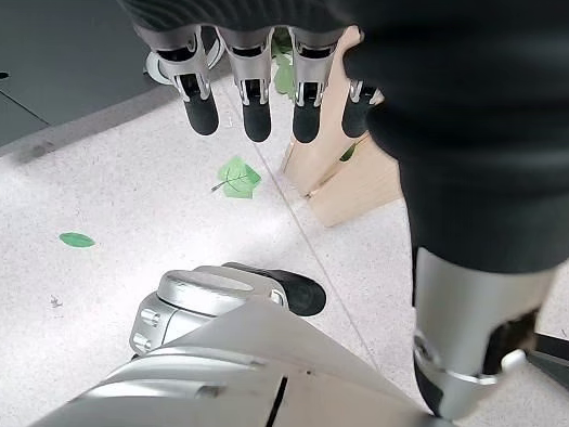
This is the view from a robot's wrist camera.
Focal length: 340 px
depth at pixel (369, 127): 6.7 cm
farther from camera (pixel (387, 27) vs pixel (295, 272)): pixel (295, 272)
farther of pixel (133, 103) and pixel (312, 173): pixel (133, 103)
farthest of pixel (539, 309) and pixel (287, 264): pixel (287, 264)
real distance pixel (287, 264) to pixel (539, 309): 54.5 cm
